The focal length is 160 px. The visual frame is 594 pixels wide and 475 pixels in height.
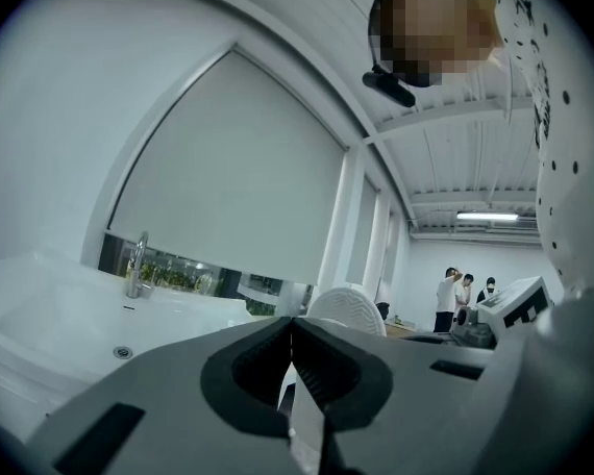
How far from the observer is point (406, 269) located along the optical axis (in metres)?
3.238

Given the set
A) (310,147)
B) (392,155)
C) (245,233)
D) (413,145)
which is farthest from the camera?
(392,155)

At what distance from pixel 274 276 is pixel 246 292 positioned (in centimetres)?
47.8

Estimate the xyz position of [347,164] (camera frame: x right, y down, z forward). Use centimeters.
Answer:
(55.9, -80.6, 160.8)

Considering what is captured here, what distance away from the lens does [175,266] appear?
2.781 feet

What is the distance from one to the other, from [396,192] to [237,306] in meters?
2.920

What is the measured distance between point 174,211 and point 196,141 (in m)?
0.414

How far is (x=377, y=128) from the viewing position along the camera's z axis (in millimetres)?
1482

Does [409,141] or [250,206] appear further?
[409,141]

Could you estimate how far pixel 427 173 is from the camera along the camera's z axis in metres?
1.948

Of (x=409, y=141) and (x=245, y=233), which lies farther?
(x=409, y=141)

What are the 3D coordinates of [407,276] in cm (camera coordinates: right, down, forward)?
(255.7, 88.7, 317.3)

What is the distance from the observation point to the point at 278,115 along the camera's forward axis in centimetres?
104.4

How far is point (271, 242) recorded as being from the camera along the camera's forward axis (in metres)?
1.066

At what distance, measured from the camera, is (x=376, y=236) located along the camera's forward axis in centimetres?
214.8

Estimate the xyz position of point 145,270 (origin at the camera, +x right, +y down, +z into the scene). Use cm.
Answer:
(-93.6, 20.3, 72.3)

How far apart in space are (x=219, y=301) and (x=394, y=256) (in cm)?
290.7

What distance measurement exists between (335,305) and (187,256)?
811 mm

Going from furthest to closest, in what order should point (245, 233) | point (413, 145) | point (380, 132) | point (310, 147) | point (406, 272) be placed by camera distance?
point (406, 272) > point (413, 145) > point (380, 132) > point (310, 147) > point (245, 233)

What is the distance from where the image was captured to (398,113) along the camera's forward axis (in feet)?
4.215

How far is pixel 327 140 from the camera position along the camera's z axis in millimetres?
1449

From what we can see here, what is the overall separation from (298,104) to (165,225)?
4.675ft

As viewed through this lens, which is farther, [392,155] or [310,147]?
[392,155]
